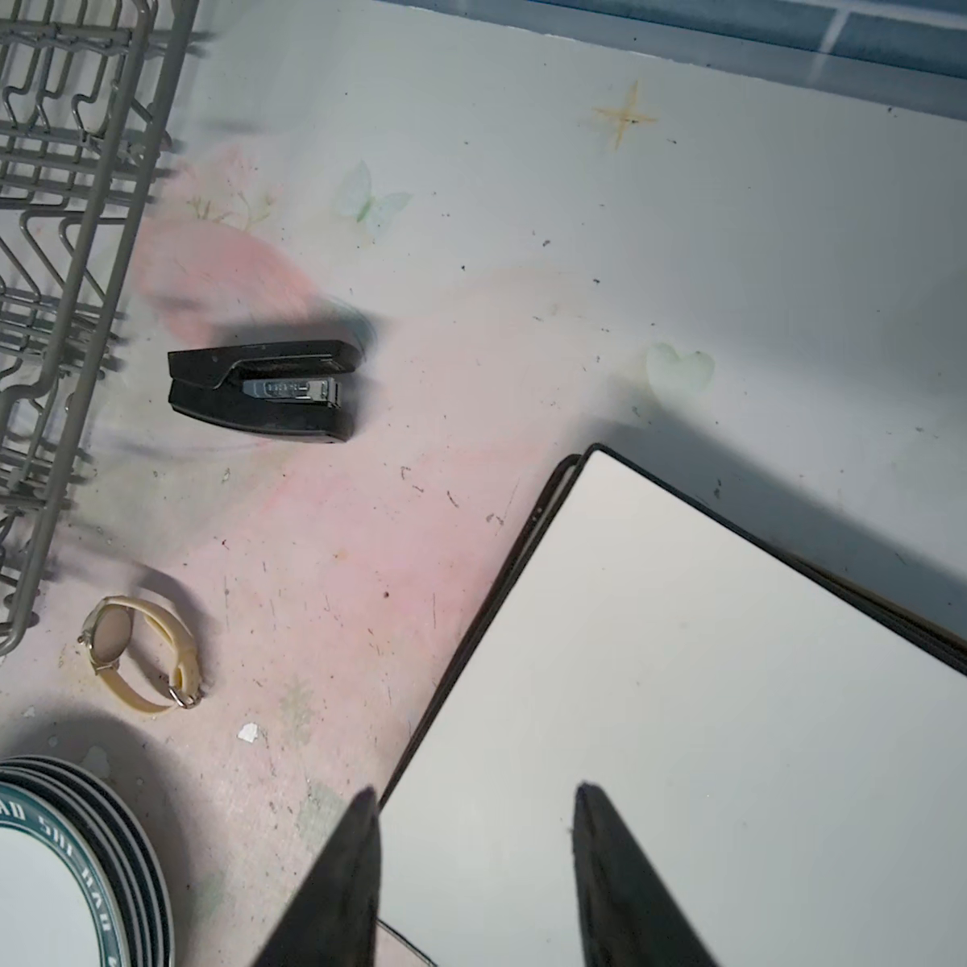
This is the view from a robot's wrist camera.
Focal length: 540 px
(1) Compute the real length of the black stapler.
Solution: about 9.6 cm
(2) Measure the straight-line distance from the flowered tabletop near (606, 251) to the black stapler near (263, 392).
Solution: about 19.7 cm
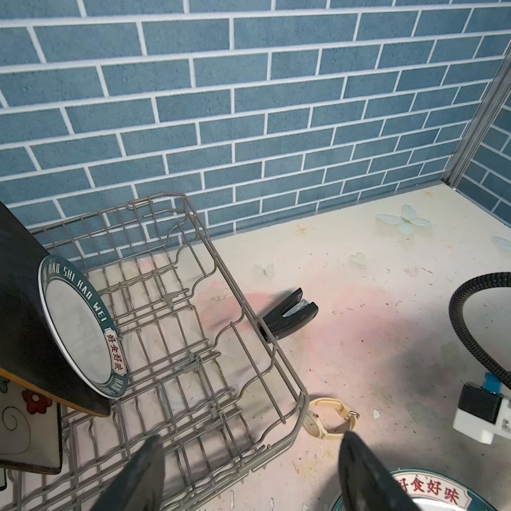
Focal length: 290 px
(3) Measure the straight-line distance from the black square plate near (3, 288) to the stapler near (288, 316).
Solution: about 34.5 cm
